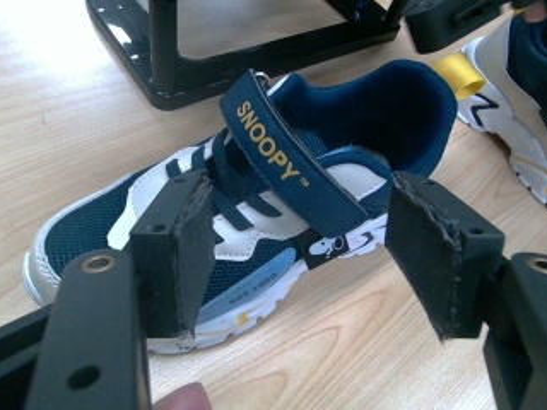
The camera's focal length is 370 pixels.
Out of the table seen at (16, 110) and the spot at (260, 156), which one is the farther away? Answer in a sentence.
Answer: Out of the table seen at (16, 110) and the spot at (260, 156), the one further from the camera is the table seen at (16, 110).
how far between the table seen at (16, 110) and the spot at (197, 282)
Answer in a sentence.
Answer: The spot at (197, 282) lies at a distance from the table seen at (16, 110) of about 222 mm.
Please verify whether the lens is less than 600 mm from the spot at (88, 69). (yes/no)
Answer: Yes
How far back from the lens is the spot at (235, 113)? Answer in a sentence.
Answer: Relative to the camera, the spot at (235, 113) sits at a depth of 155 mm.
